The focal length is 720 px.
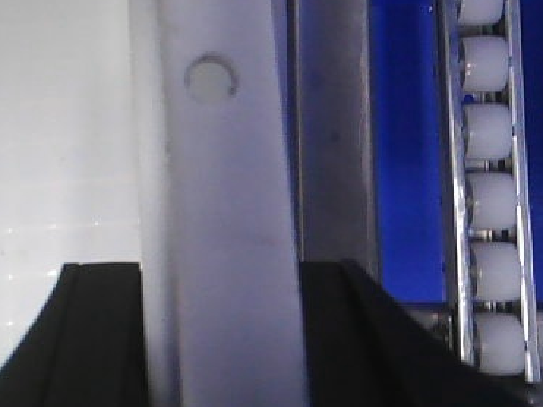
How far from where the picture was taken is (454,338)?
0.371m

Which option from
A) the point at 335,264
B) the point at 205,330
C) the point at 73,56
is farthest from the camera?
the point at 73,56

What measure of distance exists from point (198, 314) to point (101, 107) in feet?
0.741

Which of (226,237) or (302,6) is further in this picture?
(302,6)

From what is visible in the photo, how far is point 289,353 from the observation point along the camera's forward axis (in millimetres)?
83

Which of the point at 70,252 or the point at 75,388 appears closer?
the point at 75,388

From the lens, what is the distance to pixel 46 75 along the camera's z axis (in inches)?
11.49

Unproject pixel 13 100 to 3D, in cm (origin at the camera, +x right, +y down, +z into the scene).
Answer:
(-10.7, -4.2, 29.1)

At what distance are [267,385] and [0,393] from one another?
0.030 meters

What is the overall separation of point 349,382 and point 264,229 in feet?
0.067

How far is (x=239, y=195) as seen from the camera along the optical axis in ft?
0.274

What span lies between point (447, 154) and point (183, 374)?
308mm

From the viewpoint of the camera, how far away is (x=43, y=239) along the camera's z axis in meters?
0.292

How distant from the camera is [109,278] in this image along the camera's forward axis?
0.105 m

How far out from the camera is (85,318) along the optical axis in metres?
0.096

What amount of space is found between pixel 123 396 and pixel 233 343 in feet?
0.045

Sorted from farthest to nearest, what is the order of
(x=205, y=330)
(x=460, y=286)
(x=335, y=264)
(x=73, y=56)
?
1. (x=460, y=286)
2. (x=73, y=56)
3. (x=335, y=264)
4. (x=205, y=330)

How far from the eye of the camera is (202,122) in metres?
0.082

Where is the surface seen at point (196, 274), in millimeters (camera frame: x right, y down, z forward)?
(-8, 8, 82)

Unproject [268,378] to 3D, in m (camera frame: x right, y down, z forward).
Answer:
(0.000, 0.019, 0.082)

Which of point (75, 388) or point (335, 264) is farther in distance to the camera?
point (335, 264)

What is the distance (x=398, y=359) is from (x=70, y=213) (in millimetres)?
226

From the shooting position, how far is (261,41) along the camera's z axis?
83 millimetres
